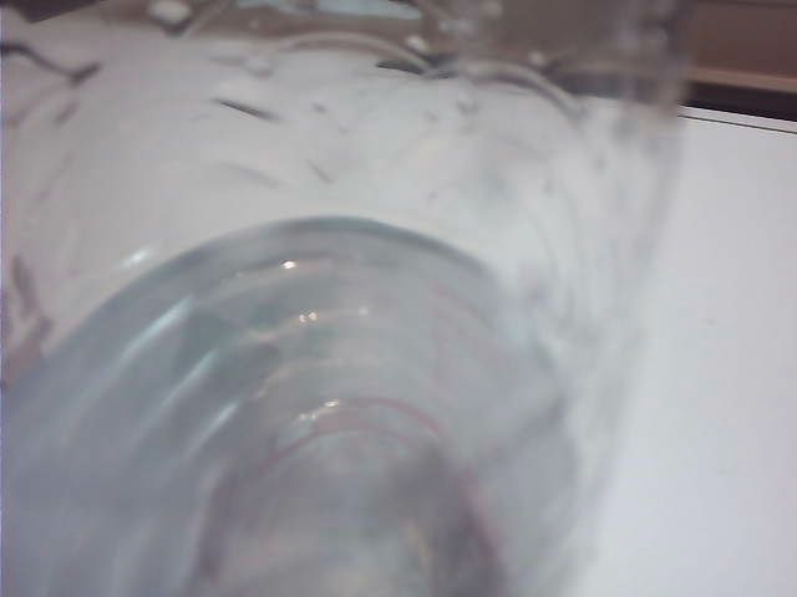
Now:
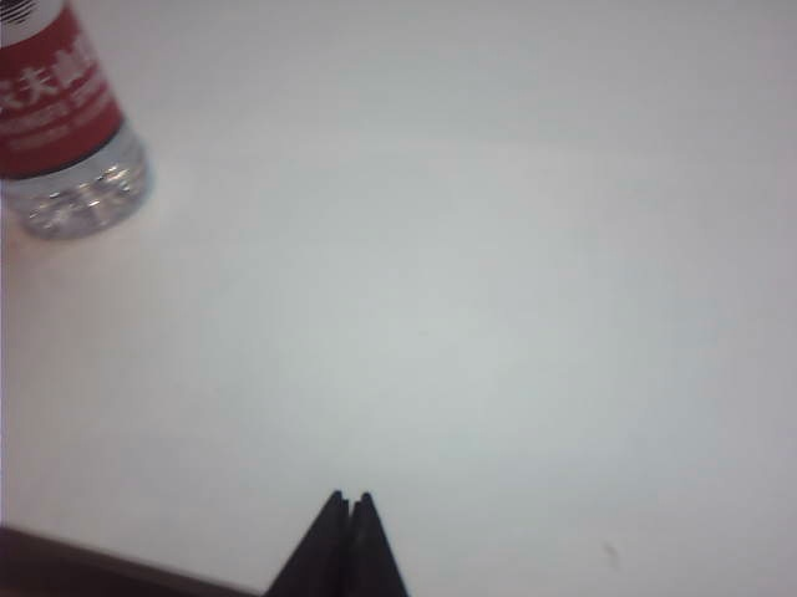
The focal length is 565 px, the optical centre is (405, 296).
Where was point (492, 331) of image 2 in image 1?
out of view
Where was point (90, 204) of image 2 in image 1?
out of view
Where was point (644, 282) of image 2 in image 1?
out of view
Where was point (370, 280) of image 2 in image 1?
out of view
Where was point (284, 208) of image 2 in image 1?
out of view
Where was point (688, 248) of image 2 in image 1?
out of view
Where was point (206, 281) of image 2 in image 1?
out of view
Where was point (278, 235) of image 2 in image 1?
out of view
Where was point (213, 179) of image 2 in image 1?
out of view
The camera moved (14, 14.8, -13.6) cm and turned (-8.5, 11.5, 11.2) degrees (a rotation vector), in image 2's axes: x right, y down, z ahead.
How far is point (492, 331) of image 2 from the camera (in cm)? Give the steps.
In image 1: out of view, so can't triangulate
Estimated depth ~ 21.0 cm
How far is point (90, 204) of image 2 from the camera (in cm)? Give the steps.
In image 1: out of view, so can't triangulate
Estimated depth ~ 25.3 cm
